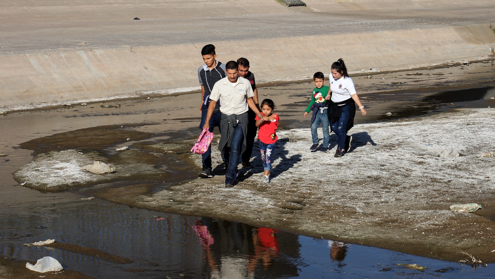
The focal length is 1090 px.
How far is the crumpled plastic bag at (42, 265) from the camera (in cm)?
991.4
